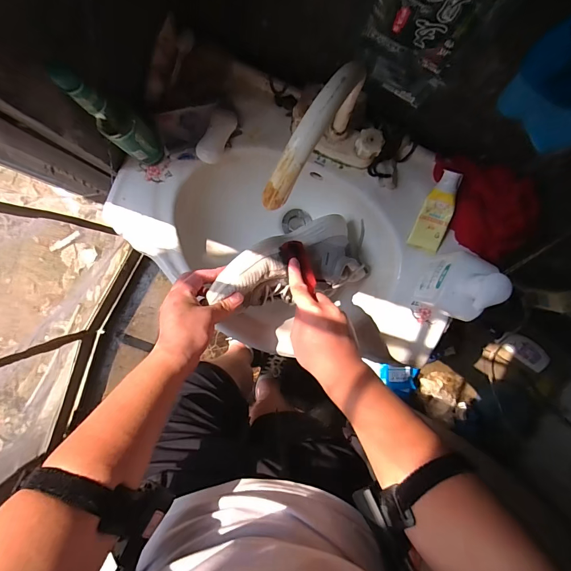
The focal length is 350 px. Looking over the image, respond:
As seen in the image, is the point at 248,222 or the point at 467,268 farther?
the point at 248,222

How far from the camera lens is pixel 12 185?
1.345 metres

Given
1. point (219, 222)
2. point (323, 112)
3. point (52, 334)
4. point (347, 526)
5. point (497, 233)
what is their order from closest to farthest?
1. point (323, 112)
2. point (347, 526)
3. point (497, 233)
4. point (219, 222)
5. point (52, 334)

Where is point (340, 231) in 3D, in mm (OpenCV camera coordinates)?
(95, -92, 607)

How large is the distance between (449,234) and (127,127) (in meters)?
0.483

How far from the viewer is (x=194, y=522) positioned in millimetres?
386

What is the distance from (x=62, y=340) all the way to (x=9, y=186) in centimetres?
74.2

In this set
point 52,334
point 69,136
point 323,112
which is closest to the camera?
point 323,112

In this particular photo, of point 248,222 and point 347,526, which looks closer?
point 347,526

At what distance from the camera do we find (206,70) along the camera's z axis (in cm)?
55.7

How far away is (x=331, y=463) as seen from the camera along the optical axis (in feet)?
1.702

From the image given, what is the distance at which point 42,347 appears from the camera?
3.317 ft

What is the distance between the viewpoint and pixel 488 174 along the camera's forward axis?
0.516 metres

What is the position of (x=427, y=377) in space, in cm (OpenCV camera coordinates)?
(50.1, 32.6, 124.9)

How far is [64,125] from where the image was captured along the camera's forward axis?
1.416 ft

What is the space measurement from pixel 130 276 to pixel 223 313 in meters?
0.943

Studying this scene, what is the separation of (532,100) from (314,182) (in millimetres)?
371

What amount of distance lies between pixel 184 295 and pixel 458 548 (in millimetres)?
376

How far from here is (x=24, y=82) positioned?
0.357 m

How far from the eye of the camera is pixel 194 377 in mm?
690

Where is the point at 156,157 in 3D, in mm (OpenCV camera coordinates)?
(-202, -200, 554)

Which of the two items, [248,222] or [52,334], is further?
[52,334]

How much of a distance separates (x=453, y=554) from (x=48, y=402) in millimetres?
1421
